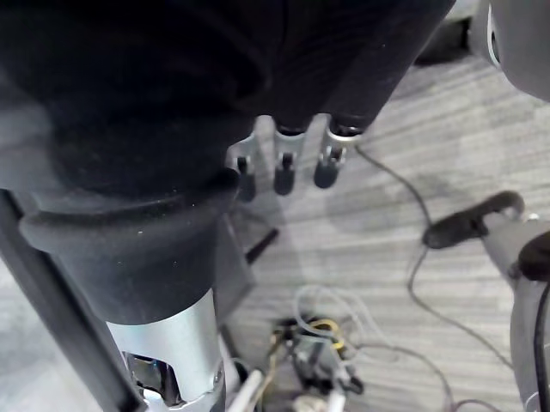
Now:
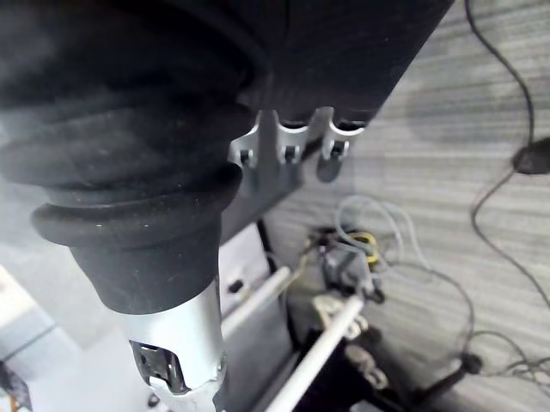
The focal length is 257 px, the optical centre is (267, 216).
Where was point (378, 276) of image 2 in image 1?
[350, 363]
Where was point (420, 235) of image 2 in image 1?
[374, 314]
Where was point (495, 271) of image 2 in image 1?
[448, 338]
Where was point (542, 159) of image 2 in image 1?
[444, 236]
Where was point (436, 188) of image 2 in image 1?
[373, 269]
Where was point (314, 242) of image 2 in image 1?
[280, 337]
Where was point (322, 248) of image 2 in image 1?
[289, 342]
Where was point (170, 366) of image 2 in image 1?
on the gripper
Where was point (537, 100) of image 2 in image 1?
[423, 193]
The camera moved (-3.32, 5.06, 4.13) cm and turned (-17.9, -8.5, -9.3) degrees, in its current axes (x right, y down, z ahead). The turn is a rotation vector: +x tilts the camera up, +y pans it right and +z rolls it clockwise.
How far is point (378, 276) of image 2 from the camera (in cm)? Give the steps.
In image 1: (350, 363)
Lens distortion: small
Without the rotation = (350, 363) rotated by (17.9, 8.5, 9.3) degrees = (364, 288)
Disparity in x = 364 - 378 = -14 px
Pixels from centre = 364 - 267 = 97 px
Depth = (focal length * move right - pixels from centre * move ahead) / disparity = (257 * (-3.32) - 97 * 4.13) / (-14) = (-853.24 - 400.61) / (-14) = -1253.85 / (-14) = 89.6 cm
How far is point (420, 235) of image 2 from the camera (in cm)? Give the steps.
In image 1: (374, 314)
Lens distortion: small
Without the rotation = (374, 314) rotated by (17.9, 8.5, 9.3) degrees = (400, 252)
Disparity in x = 400 - 420 = -20 px
Pixels from centre = 400 - 267 = 133 px
Depth = (focal length * move right - pixels from centre * move ahead) / disparity = (257 * (-3.32) - 133 * 4.13) / (-20) = (-853.24 - 549.29) / (-20) = -1402.53 / (-20) = 70.1 cm
